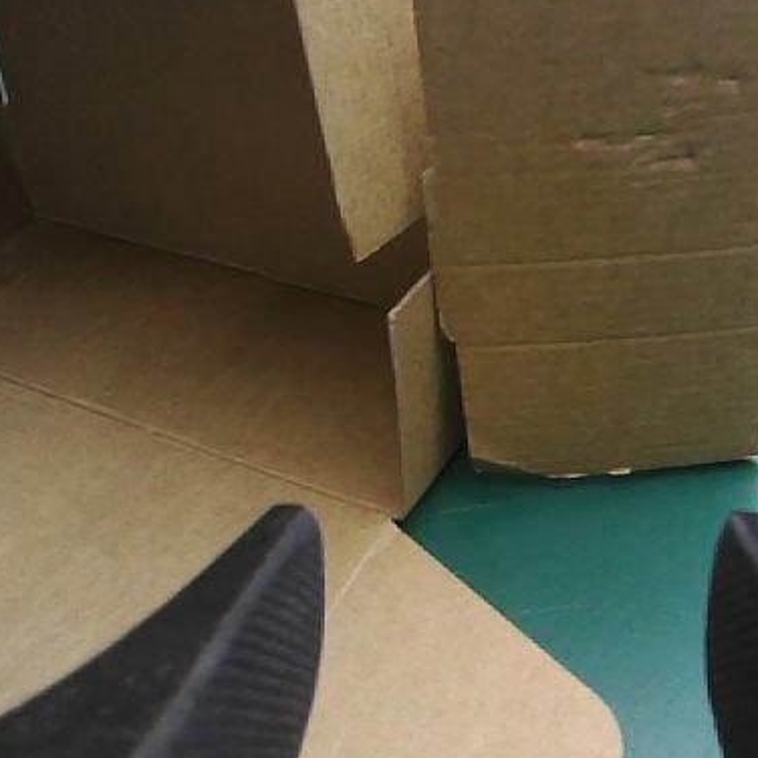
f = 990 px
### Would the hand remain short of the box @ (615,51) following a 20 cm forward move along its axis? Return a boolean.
false

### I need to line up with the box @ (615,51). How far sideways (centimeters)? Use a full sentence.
The TCP must translate sideways to align with the box @ (615,51), by 2.7 cm right.

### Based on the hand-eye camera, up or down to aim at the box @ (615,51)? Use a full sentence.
To aim directly at the box @ (615,51), the end effector must shift, in its own camera frame, up.

